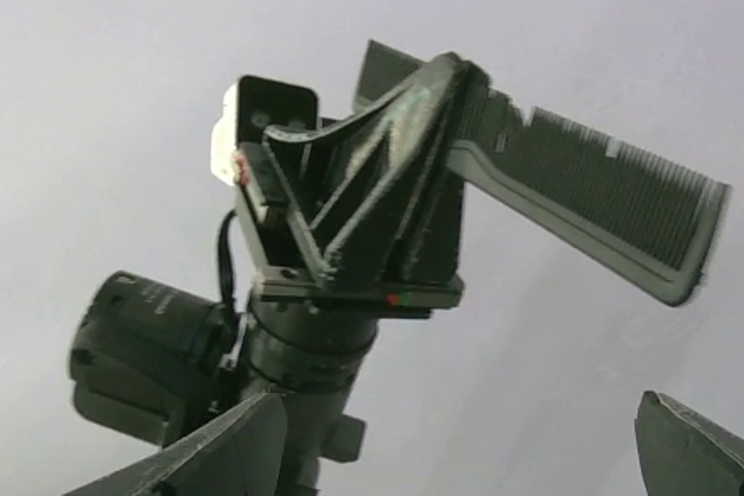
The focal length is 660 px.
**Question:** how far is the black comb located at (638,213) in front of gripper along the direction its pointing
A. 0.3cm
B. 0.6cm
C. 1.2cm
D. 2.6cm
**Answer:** D. 2.6cm

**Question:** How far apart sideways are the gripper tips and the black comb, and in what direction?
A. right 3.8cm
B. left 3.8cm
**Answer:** A. right 3.8cm

